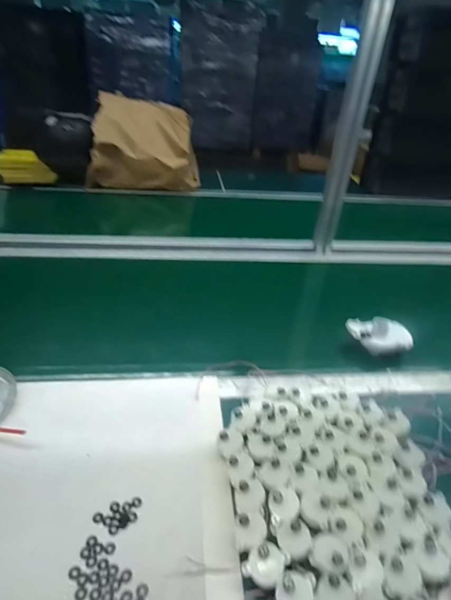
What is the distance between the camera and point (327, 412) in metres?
0.47

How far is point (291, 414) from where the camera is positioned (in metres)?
0.46

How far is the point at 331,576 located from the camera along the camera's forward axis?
0.32 metres

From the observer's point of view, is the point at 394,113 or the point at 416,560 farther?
the point at 394,113

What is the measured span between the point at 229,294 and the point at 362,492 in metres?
0.59

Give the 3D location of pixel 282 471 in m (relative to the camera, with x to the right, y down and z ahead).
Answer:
(0.064, 0.193, 0.397)

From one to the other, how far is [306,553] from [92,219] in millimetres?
1226

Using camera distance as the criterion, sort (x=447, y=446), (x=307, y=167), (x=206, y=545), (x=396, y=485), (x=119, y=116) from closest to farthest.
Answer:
(x=206, y=545) < (x=396, y=485) < (x=447, y=446) < (x=119, y=116) < (x=307, y=167)

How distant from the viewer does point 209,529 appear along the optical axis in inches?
14.39

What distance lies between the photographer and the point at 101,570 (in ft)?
1.09

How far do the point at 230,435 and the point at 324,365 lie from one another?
614 millimetres

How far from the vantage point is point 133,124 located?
120.3cm

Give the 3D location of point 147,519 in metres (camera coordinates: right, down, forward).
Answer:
(-0.082, 0.230, 0.371)

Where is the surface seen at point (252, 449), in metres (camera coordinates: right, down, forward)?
(0.032, 0.179, 0.423)

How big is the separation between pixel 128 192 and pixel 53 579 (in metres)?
1.12

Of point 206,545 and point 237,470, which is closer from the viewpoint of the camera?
point 206,545

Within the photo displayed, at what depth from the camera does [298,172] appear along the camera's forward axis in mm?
2687

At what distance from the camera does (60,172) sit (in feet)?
4.08

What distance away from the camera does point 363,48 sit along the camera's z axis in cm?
69.2

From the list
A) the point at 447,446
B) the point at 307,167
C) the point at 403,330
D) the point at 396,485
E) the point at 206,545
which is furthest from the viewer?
the point at 307,167

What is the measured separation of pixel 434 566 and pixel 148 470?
30.1 cm

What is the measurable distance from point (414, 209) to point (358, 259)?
2.586ft

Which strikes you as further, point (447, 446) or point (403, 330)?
point (403, 330)
